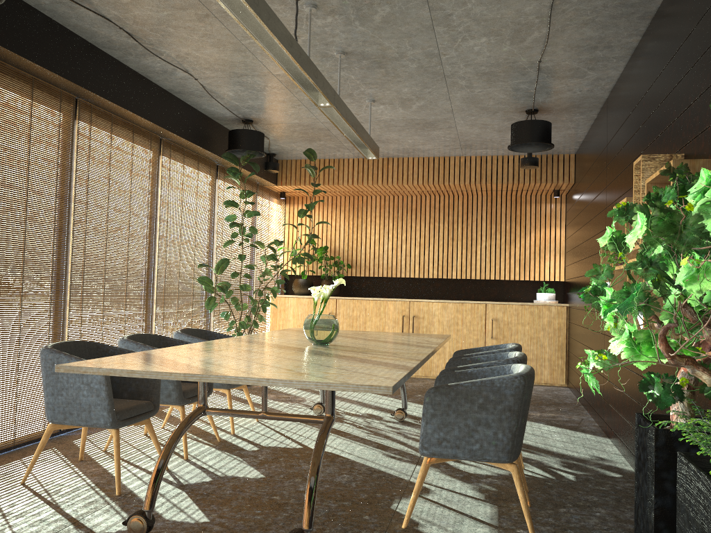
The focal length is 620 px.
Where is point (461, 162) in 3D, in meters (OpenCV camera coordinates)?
(1.62, -1.60, 9.45)

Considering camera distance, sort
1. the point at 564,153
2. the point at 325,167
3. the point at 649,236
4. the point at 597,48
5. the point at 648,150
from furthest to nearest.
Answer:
the point at 564,153 > the point at 325,167 > the point at 597,48 > the point at 648,150 > the point at 649,236

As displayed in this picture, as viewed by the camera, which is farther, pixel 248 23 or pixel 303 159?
pixel 303 159

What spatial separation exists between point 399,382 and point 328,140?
615 cm

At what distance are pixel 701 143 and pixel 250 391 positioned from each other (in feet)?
20.6

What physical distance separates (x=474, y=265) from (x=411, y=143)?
2.73 meters

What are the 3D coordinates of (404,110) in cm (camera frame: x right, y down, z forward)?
(57, -182, 719)

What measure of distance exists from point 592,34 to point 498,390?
3160mm

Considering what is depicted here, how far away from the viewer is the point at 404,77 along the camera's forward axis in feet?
19.9

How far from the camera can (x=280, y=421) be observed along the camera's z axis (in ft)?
20.9

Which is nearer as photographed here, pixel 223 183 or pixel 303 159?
pixel 223 183

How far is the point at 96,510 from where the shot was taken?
3.71 metres

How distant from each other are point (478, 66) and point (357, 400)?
167 inches

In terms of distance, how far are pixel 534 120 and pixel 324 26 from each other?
2.93 metres

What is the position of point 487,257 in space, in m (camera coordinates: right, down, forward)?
(2.22, -0.15, 10.41)

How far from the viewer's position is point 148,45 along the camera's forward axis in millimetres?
5462

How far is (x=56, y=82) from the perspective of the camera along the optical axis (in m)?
5.24

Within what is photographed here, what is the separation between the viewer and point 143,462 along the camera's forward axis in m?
4.75

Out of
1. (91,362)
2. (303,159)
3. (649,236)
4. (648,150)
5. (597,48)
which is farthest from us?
(303,159)

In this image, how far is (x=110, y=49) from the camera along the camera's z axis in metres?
5.58

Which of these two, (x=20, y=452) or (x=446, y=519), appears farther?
(x=20, y=452)

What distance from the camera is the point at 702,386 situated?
2087 mm

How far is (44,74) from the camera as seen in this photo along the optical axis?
5.04 m
